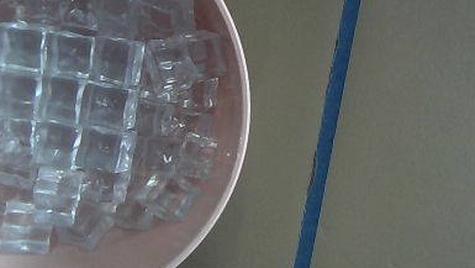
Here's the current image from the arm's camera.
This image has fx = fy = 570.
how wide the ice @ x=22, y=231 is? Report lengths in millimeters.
Around 25mm, I'd say.
